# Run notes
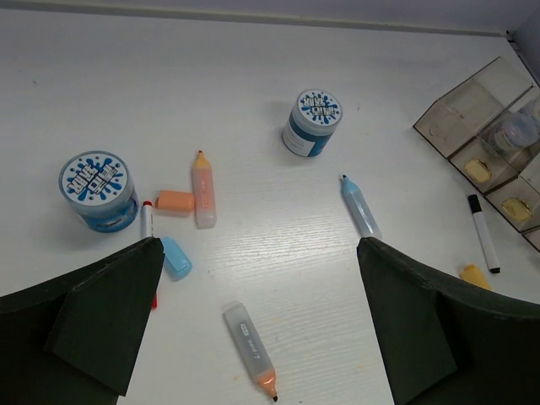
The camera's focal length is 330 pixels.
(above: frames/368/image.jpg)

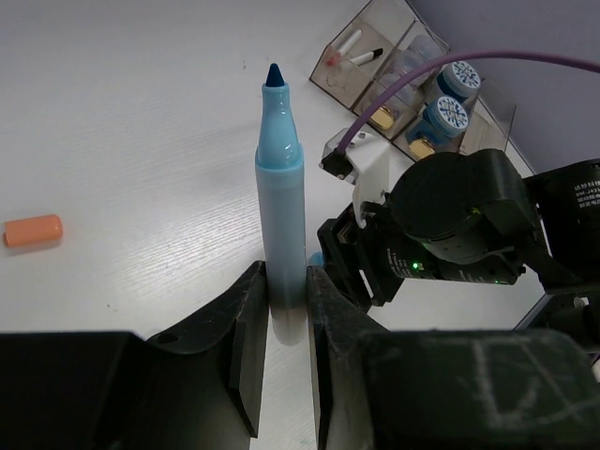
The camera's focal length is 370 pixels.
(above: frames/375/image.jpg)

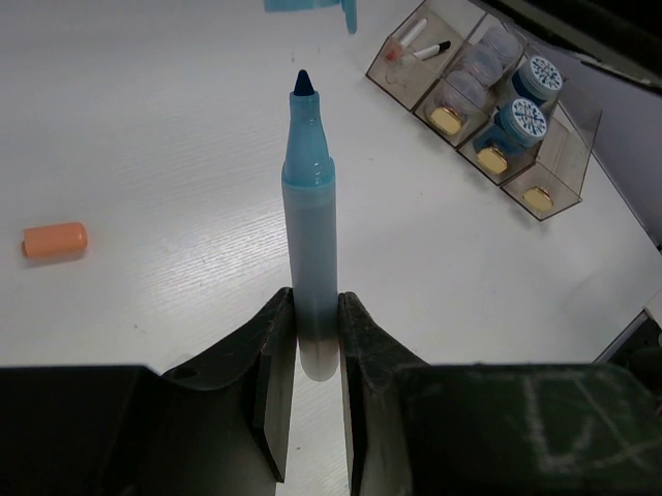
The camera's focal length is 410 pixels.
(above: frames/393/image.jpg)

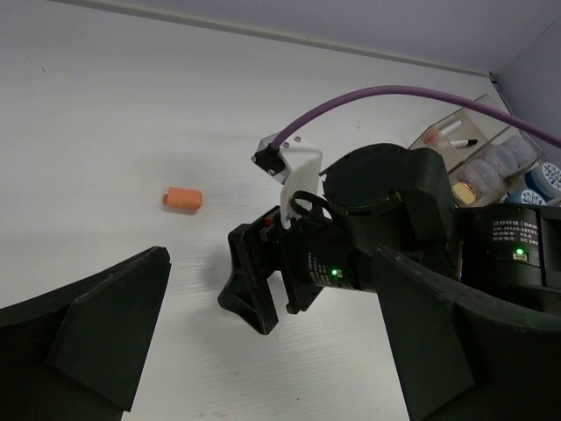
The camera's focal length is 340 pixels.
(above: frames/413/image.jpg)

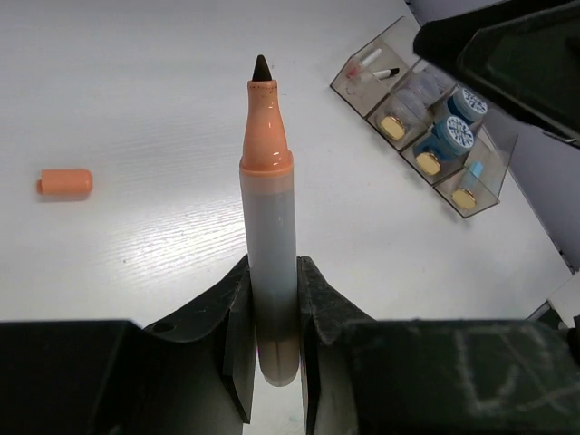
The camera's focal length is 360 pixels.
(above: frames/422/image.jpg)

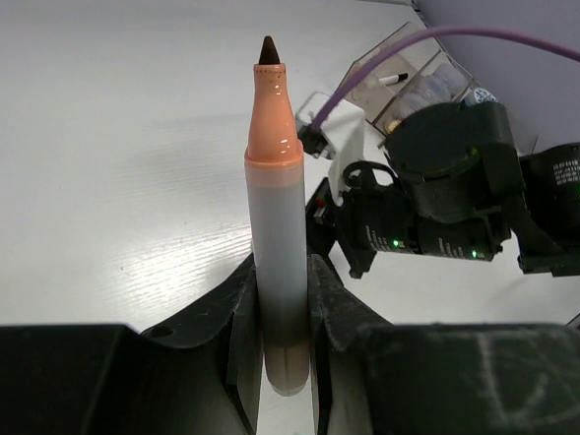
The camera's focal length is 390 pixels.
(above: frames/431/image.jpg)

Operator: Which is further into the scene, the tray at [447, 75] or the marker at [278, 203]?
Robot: The tray
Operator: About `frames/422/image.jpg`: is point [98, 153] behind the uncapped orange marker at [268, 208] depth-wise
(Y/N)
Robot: Y
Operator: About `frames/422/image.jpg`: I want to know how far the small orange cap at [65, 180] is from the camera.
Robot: ~31.8 centimetres
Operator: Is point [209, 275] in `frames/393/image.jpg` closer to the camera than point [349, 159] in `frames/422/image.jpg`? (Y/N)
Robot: Y
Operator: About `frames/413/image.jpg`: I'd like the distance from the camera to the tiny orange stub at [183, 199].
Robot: ~39.8 centimetres
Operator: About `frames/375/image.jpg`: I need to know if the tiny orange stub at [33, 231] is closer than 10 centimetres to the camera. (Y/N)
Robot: N
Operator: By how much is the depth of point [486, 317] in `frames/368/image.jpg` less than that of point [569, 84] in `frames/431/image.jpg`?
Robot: 62.4 centimetres
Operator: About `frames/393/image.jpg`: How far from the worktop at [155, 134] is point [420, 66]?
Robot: ~31.7 centimetres
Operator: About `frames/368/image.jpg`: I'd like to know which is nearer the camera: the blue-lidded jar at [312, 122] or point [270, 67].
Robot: The blue-lidded jar at [312, 122]
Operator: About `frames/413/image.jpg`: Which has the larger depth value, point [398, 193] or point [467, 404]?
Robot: Point [398, 193]
